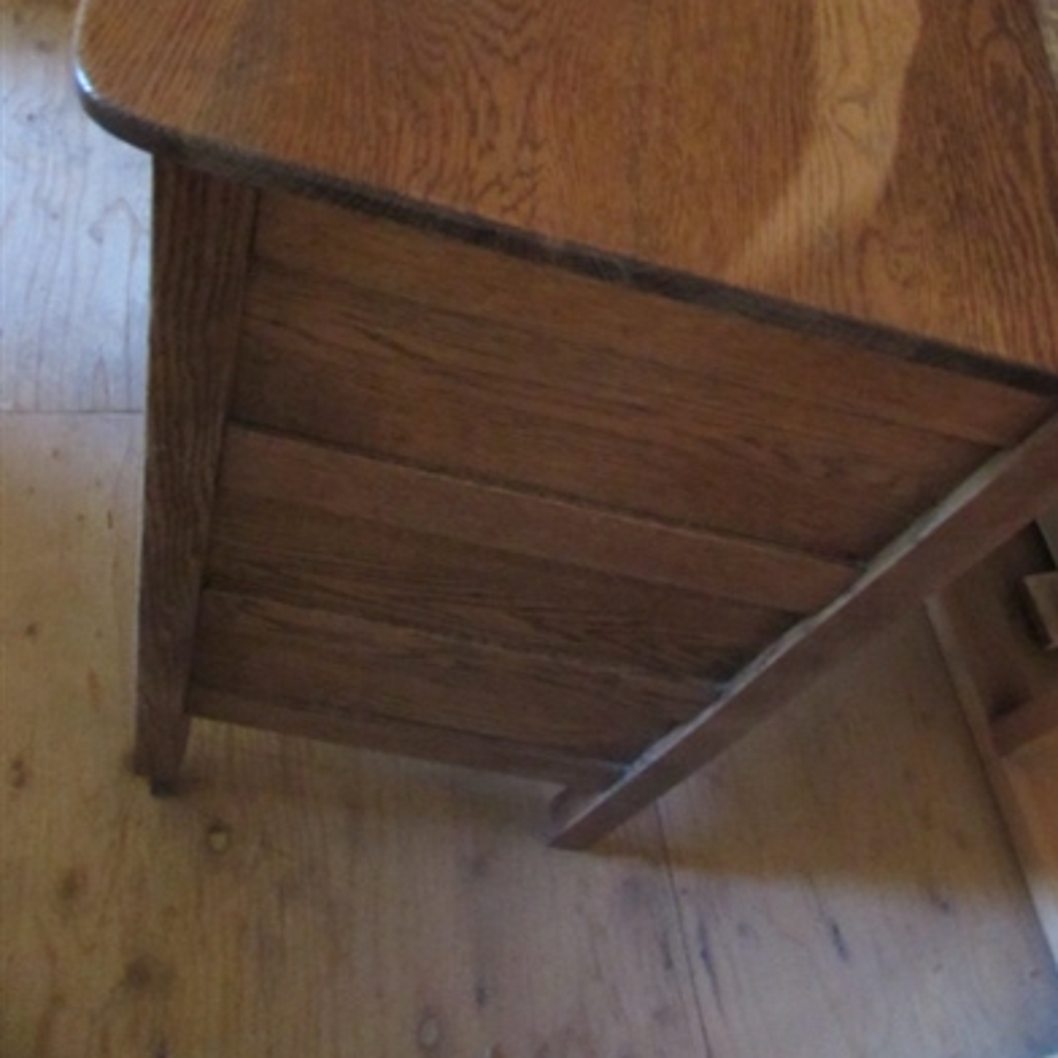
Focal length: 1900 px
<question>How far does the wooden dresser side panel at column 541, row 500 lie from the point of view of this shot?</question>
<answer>38.6 in.</answer>
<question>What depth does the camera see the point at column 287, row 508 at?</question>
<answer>39.4 in.</answer>
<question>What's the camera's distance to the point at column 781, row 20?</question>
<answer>35.3 in.</answer>
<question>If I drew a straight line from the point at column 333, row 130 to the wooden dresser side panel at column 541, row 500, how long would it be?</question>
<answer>11.3 in.</answer>
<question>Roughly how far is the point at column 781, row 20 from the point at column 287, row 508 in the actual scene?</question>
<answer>14.4 in.</answer>
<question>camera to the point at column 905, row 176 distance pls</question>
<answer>33.7 in.</answer>
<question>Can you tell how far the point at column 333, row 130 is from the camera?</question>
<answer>30.1 in.</answer>
